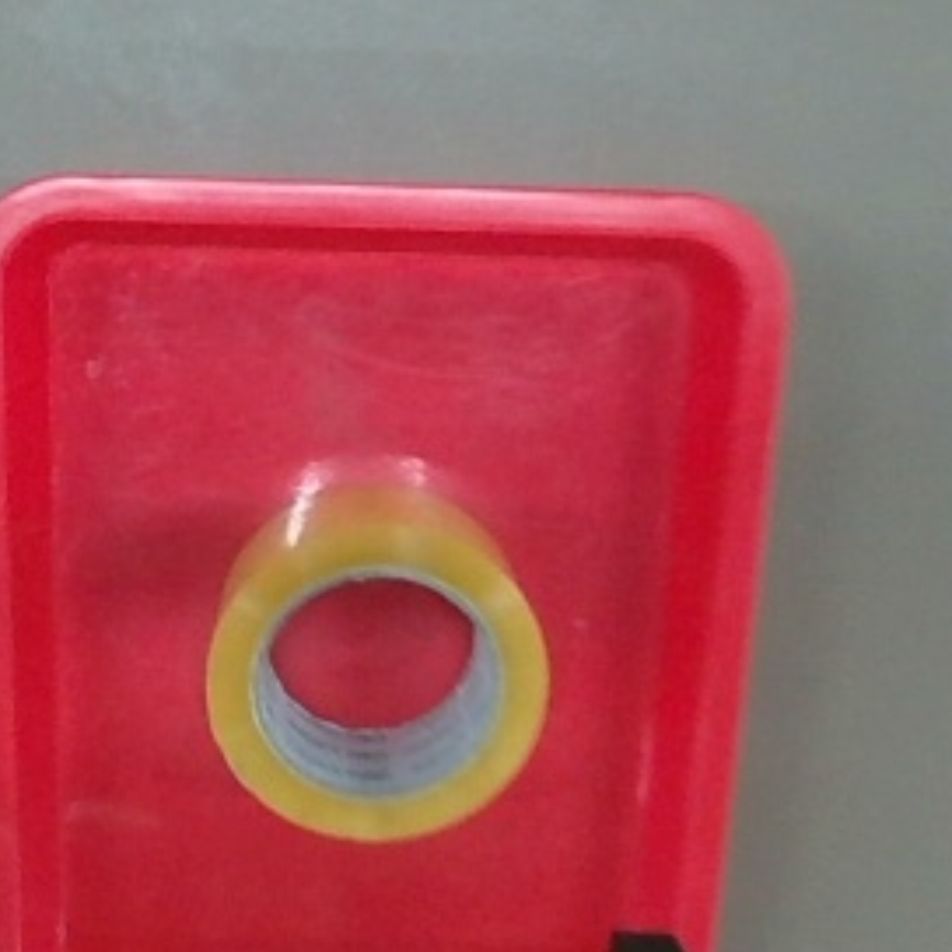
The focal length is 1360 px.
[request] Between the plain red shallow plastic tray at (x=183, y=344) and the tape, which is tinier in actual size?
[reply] The tape
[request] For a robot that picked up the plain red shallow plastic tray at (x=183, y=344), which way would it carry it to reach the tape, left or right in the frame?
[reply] Right
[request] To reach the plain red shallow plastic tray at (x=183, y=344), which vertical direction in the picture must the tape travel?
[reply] Up
